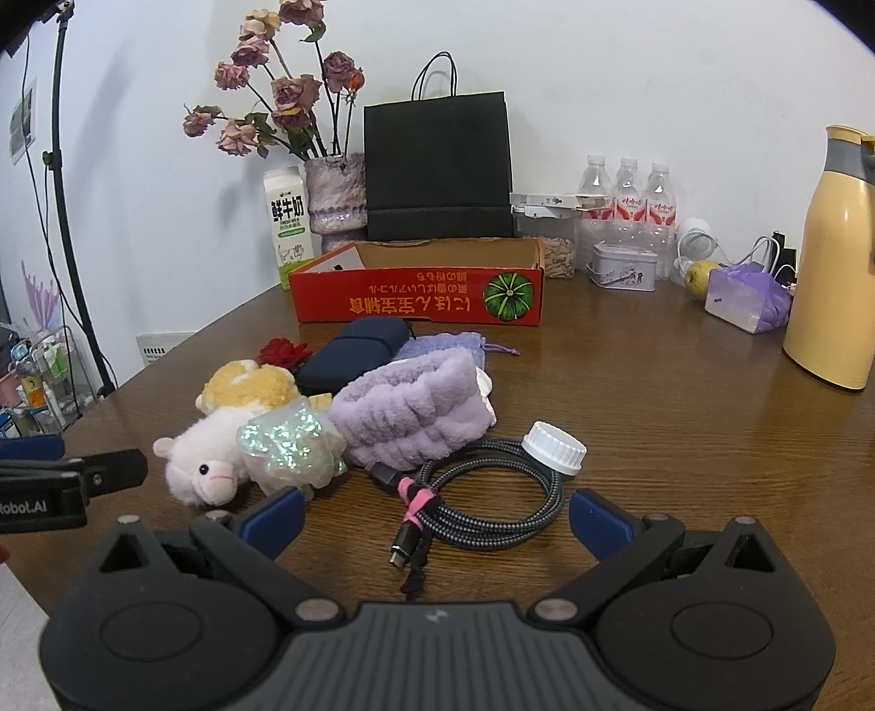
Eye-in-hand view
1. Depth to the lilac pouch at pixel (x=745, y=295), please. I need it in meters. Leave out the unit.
0.439
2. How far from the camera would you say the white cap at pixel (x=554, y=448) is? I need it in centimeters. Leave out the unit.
23.6
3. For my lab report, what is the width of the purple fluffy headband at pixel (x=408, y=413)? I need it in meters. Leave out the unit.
0.087
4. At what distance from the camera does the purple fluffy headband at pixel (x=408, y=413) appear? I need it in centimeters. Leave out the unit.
23.1
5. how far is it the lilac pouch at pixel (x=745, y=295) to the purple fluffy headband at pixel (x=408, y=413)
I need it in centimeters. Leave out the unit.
51.6
